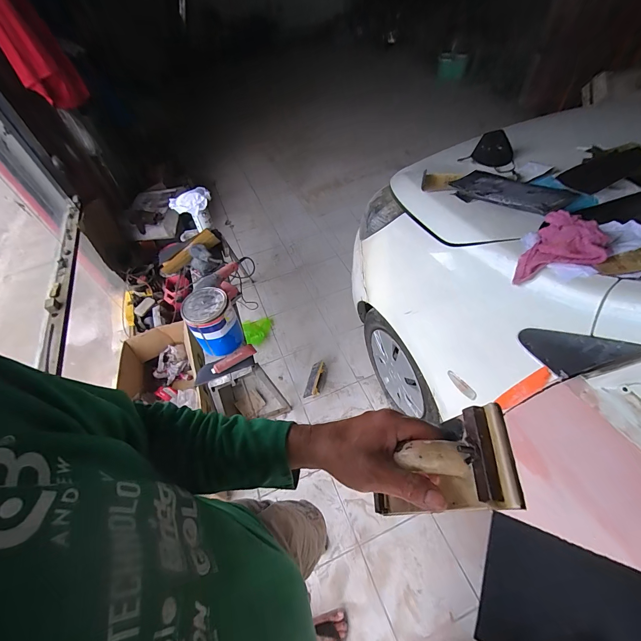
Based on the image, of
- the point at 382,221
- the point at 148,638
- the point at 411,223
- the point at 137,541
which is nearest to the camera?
the point at 148,638

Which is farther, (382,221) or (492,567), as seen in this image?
(382,221)

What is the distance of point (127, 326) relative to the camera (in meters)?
2.253

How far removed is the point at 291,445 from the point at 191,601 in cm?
14.0

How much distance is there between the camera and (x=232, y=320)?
1.208 metres

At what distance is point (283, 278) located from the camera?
2.317 meters

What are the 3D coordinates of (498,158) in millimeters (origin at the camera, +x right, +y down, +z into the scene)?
(530, -483, 941)

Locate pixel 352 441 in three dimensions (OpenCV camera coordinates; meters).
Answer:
(0.031, 0.117, 0.307)

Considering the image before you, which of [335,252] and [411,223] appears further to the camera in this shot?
[335,252]

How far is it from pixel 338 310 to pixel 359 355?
0.353m

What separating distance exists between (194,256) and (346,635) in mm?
1672

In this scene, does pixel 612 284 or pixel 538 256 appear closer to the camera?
pixel 612 284

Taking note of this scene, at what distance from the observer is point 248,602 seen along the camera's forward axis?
11.71 inches

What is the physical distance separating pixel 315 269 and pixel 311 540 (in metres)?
1.835

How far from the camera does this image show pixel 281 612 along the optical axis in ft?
1.042

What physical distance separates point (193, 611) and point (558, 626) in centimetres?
25.2

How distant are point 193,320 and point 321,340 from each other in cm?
90.2

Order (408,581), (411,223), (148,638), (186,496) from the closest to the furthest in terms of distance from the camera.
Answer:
(148,638), (186,496), (411,223), (408,581)

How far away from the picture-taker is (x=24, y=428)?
0.650 ft

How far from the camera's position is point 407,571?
47.25 inches

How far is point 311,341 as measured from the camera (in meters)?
1.923

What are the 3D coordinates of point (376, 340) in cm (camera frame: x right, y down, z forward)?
(25.5, 9.0, 142.4)

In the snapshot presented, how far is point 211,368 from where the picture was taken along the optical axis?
1.236 metres
